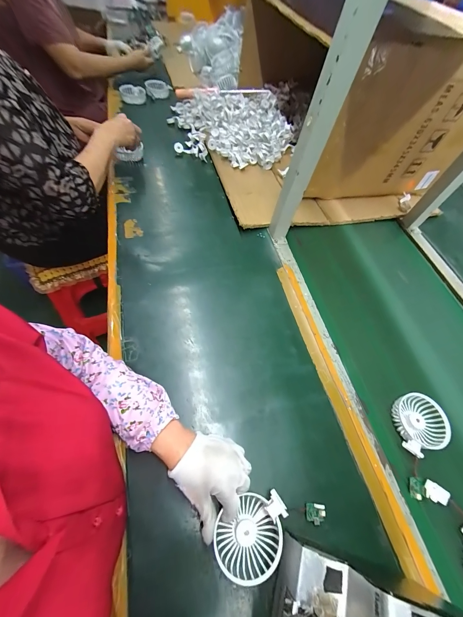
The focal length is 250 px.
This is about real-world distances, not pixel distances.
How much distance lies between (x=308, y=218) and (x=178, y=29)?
42.68 inches

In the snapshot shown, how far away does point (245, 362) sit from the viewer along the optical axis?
47.5 cm

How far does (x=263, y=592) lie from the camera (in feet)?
1.020

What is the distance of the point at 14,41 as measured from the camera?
0.670 metres

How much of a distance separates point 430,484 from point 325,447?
17.4 centimetres

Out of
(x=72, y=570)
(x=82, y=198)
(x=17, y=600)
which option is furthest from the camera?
(x=82, y=198)

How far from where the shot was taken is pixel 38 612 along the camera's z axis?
0.562 feet

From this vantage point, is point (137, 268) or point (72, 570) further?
point (137, 268)

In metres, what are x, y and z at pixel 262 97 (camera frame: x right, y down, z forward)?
(0.118, -0.809, 0.952)

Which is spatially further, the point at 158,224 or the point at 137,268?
the point at 158,224

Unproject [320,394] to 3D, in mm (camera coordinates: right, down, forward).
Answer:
(164, 160, 459)

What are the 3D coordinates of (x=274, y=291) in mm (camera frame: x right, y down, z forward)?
(101, -39, 575)

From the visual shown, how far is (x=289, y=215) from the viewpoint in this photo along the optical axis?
24.07 inches

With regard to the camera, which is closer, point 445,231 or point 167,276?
point 167,276

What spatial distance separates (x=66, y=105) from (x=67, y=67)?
0.490 ft

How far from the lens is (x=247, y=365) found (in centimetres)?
47.3

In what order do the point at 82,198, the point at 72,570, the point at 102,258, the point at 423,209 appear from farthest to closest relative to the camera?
the point at 102,258, the point at 423,209, the point at 82,198, the point at 72,570

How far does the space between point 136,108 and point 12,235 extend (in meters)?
0.592

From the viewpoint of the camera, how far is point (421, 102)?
0.554 metres

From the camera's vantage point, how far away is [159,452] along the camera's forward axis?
13.62 inches

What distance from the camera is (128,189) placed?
2.211 feet

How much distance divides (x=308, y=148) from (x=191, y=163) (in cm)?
46.7

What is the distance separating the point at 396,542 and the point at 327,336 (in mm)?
330
